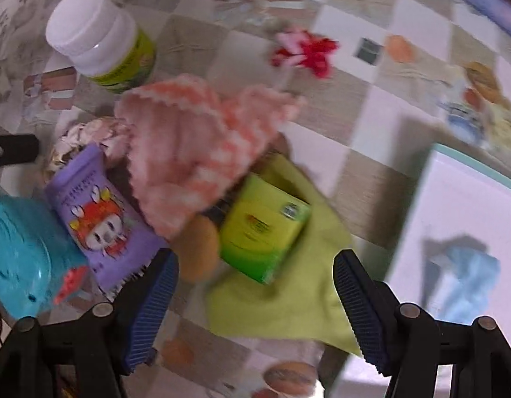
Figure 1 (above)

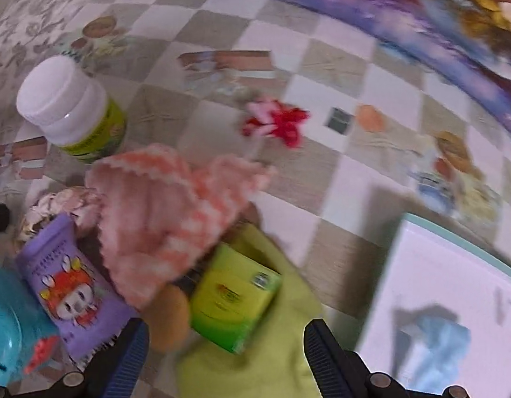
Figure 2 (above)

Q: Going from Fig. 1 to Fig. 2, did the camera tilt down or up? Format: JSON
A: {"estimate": "up"}
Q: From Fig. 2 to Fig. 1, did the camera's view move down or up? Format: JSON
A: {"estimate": "down"}
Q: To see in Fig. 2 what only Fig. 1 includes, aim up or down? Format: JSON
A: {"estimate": "down"}
